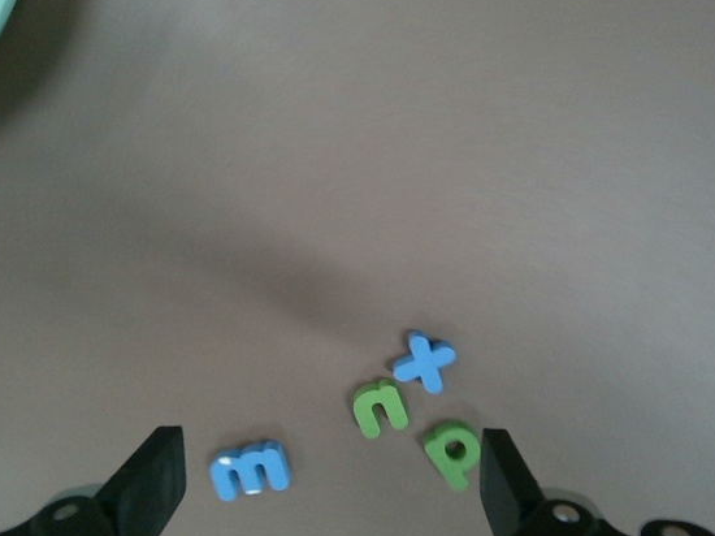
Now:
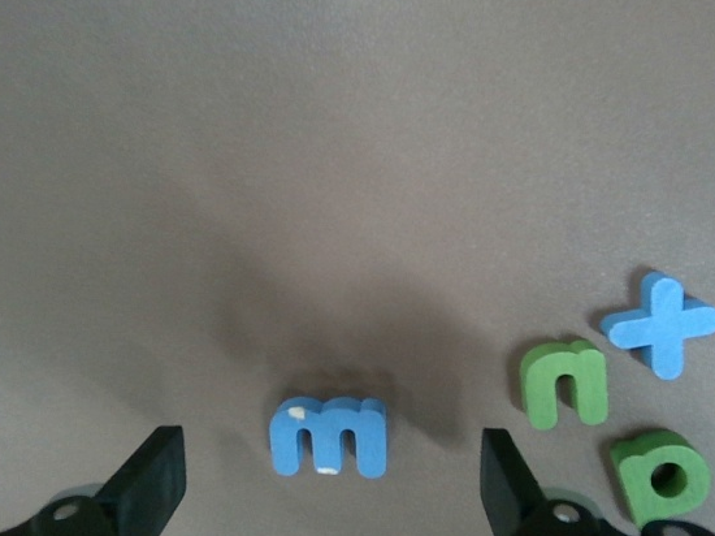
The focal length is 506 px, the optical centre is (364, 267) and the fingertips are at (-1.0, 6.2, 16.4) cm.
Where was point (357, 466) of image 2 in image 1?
[270, 484]
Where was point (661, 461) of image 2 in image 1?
[447, 440]
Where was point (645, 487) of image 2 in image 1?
[444, 457]
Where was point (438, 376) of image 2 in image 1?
[306, 419]
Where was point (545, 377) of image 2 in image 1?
[365, 408]
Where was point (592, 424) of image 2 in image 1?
[401, 429]
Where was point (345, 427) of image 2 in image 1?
[256, 463]
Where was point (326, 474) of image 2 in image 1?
[253, 494]
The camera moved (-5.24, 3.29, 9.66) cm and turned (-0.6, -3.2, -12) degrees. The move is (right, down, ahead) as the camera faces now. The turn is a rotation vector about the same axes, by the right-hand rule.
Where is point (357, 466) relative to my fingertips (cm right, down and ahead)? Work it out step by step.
Same point in image 1: (270, 484)
Lens distortion: small
Without the rotation = (270, 484) rotated by (0.6, 3.2, 12) degrees = (257, 454)
Shift in x = 257 − 357 = -100 px
Pixels from centre = 257 − 364 = -107 px
Depth = (focal length × move right − pixels from centre × move ahead) ÷ shift = (506 × (-5.24) − (-107) × 9.66) ÷ (-100) = (-2651.44 − (-1033.62)) ÷ (-100) = -1617.82 ÷ (-100) = 16.2 cm
Right of the camera = (x − centre x) × depth ÷ focal length = (357 − 364) × 16.2 ÷ 506 = -0.2 cm
Down from the camera = (y − centre y) × depth ÷ focal length = (466 − 267) × 16.2 ÷ 506 = 6.4 cm
From the fingertips = (right, down, depth) − fingertips = (-0.2, 6.4, 16.2) − (-1.0, 6.2, 16.4) = (0.8, 0.2, -0.2) cm
Between the fingers? yes
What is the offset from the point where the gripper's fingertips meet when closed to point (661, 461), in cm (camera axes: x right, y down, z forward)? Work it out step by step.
Same point in image 1: (447, 440)
Lens distortion: small
Without the rotation = (447, 440) rotated by (0.6, 3.2, 12) degrees = (438, 452)
Shift in x = 438 − 661 = -223 px
Pixels from centre = 438 − 364 = 74 px
Depth = (focal length × move right − pixels from centre × move ahead) ÷ shift = (506 × (-5.24) − 74 × 9.66) ÷ (-223) = (-2651.44 − 714.84) ÷ (-223) = -3366.28 ÷ (-223) = 15.1 cm
Right of the camera ≈ 9.0 cm
Down from the camera ≈ 5.9 cm
From the fingertips = (right, down, depth) − fingertips = (9.0, 5.9, 15.1) − (-1.0, 6.2, 16.4) = (10.0, -0.3, -1.3) cm
Between the fingers? no
